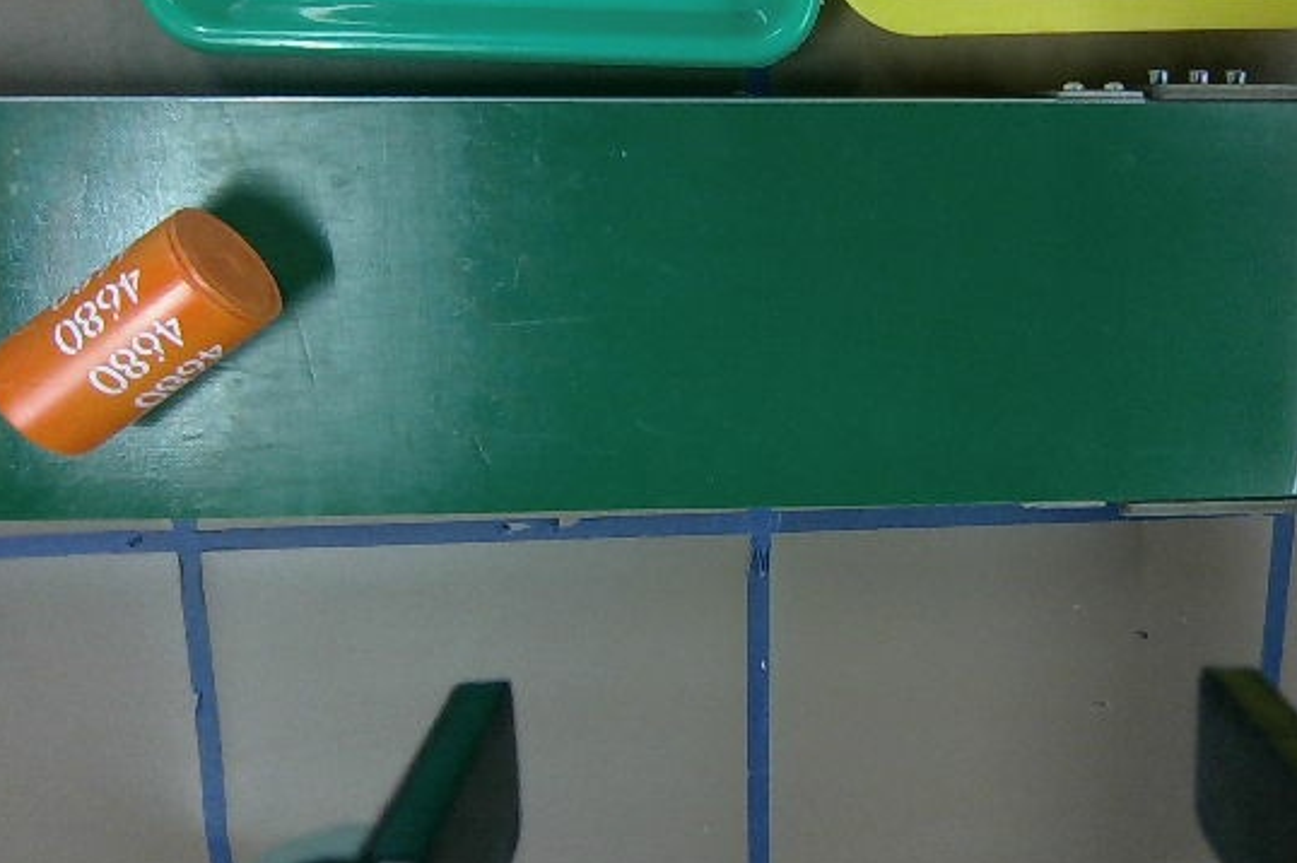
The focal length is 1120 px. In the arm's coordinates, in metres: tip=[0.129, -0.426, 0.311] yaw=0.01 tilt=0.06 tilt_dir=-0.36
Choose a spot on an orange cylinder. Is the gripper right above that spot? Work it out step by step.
Orange cylinder: at (160, 314)
Where the gripper would land: (762, 367)
Gap right in the picture ≈ -0.195 m
Gap up in the picture ≈ 0.030 m
Picture right, in the arm's axes = (cos(yaw), sin(yaw)) = (cos(0.01), sin(0.01)) = (1.000, 0.010)
Picture up, in the arm's axes = (-sin(yaw), cos(yaw)) = (-0.010, 1.000)
Move = gap right * picture right + gap up * picture up = -0.195 * (1.000, 0.010) + 0.030 * (-0.010, 1.000) = (-0.195, 0.028) m
New position = tip + move = (0.129, -0.426) + (-0.195, 0.028) = (-0.066, -0.398) m
Distance to move = sqrt((-0.195)^2 + 0.028^2) = 0.197 m
Lined up (within 0.02 m)? 0.197 >= 0.02, so no
